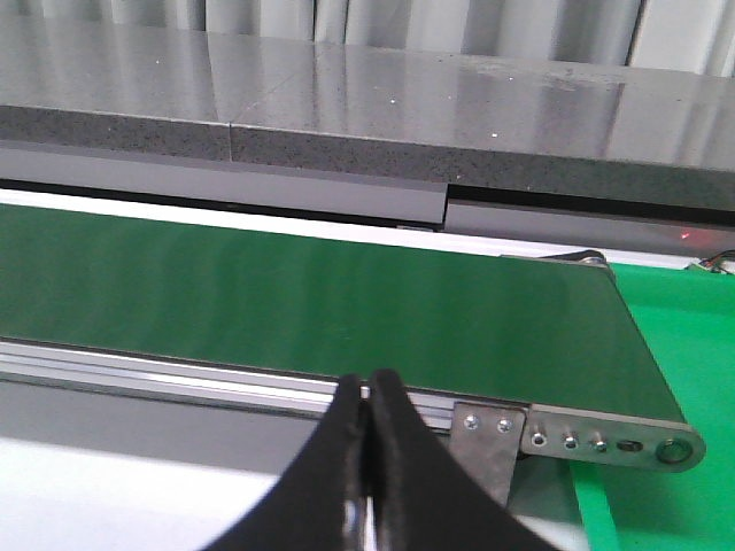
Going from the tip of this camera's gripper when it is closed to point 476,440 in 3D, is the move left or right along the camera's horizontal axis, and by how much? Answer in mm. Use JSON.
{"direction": "right", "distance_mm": 52}

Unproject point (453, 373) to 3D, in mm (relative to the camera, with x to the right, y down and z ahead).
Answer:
(45, 56, 285)

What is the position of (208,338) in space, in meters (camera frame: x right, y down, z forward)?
(-0.082, 0.040, 0.298)

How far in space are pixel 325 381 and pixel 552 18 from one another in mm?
972

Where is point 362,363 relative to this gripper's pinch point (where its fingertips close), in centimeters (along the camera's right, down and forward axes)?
(-0.4, 1.9, 17.1)

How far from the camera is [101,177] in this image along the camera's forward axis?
1.980 ft

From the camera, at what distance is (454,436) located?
278mm

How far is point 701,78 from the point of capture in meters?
0.992

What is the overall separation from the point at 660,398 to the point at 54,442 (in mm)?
323

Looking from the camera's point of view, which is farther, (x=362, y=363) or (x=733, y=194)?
(x=733, y=194)

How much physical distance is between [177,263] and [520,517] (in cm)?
25.1

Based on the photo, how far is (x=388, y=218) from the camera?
60.5 centimetres

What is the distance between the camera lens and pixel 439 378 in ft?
0.922

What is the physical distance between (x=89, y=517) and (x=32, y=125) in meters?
0.438

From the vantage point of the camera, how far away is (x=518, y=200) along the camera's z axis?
1.931 ft

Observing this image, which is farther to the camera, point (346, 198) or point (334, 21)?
point (334, 21)

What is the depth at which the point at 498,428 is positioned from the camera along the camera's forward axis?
0.273 meters

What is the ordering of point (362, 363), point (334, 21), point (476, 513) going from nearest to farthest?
point (476, 513), point (362, 363), point (334, 21)

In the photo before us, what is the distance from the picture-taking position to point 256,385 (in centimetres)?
28.5

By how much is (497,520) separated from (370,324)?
253 mm

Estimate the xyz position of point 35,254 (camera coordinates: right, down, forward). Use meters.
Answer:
(-0.210, -0.005, 0.364)

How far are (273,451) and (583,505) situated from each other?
16.5 cm

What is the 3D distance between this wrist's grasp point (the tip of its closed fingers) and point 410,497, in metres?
0.046

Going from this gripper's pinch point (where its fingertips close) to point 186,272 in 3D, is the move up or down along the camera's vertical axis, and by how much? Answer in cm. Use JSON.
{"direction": "up", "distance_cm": 2.5}

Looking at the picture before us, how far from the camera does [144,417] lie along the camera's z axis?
0.341 metres

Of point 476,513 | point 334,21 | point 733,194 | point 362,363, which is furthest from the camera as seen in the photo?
point 334,21
